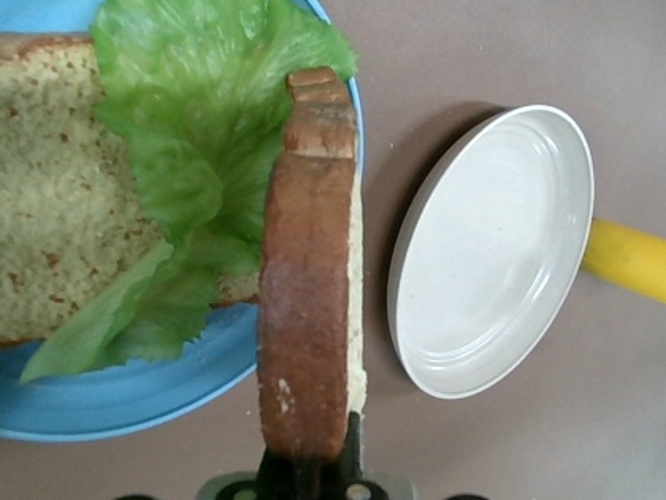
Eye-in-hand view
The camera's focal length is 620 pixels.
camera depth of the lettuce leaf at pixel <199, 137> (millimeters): 212
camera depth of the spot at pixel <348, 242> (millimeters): 120
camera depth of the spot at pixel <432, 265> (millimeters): 388
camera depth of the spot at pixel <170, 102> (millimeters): 207
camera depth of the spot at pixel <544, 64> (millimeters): 399
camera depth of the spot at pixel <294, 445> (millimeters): 127
